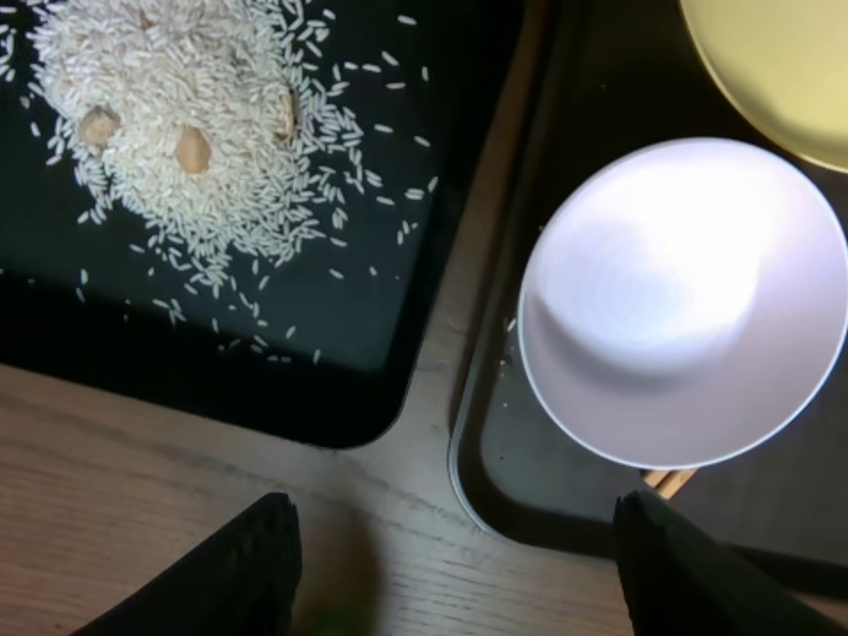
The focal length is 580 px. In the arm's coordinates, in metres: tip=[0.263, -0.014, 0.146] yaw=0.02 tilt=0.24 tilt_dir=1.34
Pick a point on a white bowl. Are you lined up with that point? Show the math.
White bowl: at (686, 292)
Going straight down, the gripper lands at: (431, 319)
Gap right in the picture ~ 0.108 m
Gap up in the picture ~ 0.011 m
Picture right, in the arm's axes = (cos(yaw), sin(yaw)) = (cos(0.02), sin(0.02)) = (1.000, 0.020)
Picture up, in the arm's axes = (-sin(yaw), cos(yaw)) = (-0.020, 1.000)
Move = gap right * picture right + gap up * picture up = 0.108 * (1.000, 0.020) + 0.011 * (-0.020, 1.000) = (0.108, 0.013) m
Goal = tip + move = (0.263, -0.014) + (0.108, 0.013) = (0.371, -0.001) m
Length of the move = sqrt(0.108**2 + 0.013**2) = 0.109 m
Lined up (within 0.02 m)? 0.109 >= 0.02, so no
